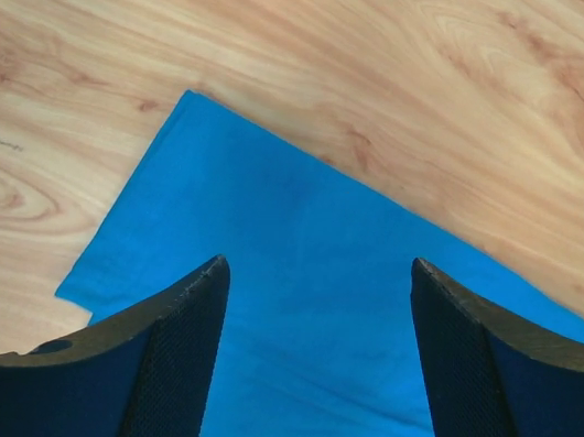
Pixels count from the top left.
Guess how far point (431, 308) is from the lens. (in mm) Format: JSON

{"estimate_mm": 118}

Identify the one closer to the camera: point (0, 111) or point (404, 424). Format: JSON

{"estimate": "point (0, 111)"}

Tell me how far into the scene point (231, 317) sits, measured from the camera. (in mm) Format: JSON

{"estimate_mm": 231}

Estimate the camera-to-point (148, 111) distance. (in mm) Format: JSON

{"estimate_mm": 219}

